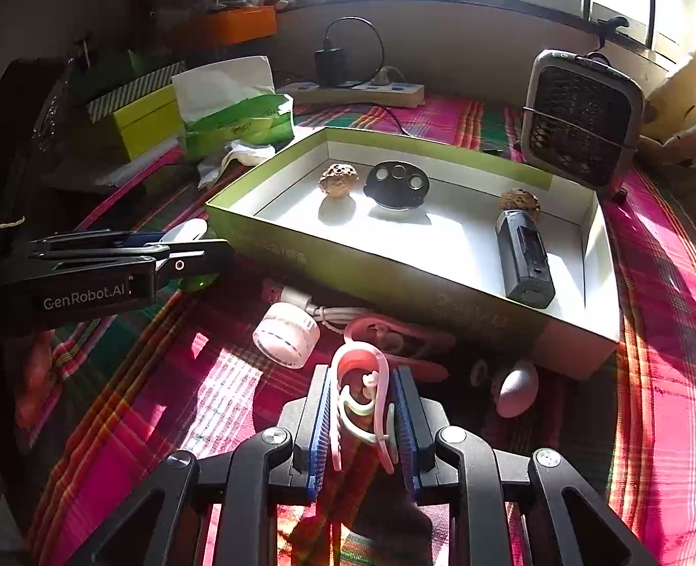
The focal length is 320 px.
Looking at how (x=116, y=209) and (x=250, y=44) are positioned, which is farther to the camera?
(x=250, y=44)

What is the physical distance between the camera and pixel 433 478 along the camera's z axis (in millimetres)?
65

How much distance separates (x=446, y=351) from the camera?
0.139 m

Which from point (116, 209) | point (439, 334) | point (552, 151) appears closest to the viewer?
point (439, 334)

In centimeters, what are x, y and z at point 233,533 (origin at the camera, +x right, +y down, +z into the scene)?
(-2.3, 4.8, 4.4)

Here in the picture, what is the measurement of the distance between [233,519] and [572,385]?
0.508 feet

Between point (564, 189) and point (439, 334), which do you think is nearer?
point (439, 334)

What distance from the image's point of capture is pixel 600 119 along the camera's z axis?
183mm

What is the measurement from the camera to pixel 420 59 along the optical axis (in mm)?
494

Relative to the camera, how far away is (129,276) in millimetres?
93

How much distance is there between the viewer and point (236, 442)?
0.121m

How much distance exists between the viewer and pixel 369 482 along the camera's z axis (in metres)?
0.107

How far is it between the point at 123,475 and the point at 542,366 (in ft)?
0.719

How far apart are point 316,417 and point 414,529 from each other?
0.210 ft

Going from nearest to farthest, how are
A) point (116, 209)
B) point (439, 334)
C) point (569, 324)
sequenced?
point (569, 324)
point (439, 334)
point (116, 209)

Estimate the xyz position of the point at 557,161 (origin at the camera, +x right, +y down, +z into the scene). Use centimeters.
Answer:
(19.9, -11.9, 23.8)

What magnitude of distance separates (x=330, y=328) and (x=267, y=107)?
30.7 cm

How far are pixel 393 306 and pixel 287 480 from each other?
0.340 feet

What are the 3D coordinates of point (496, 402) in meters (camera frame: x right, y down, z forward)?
(0.060, 0.048, 0.112)

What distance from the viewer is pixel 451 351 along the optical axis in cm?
14.1

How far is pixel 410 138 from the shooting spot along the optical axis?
0.238m

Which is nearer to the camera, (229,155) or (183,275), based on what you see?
(183,275)

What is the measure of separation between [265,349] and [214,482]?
7.9 cm
